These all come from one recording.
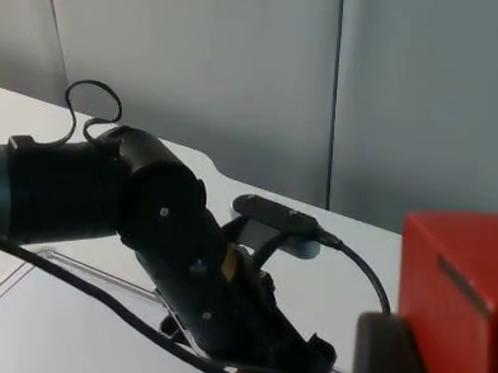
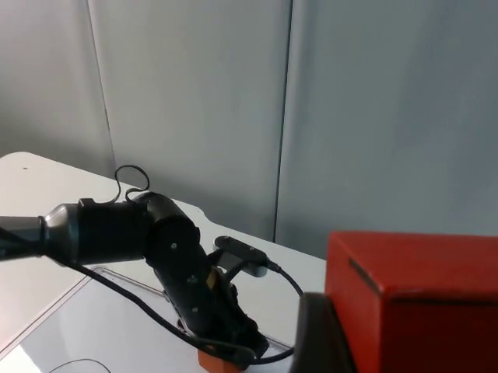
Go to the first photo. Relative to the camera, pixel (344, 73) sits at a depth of 0.820 m.
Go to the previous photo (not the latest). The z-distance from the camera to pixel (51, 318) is 0.723 m.
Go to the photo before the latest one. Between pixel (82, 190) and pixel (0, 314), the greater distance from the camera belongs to pixel (0, 314).
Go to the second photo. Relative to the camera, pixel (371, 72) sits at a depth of 0.679 m.
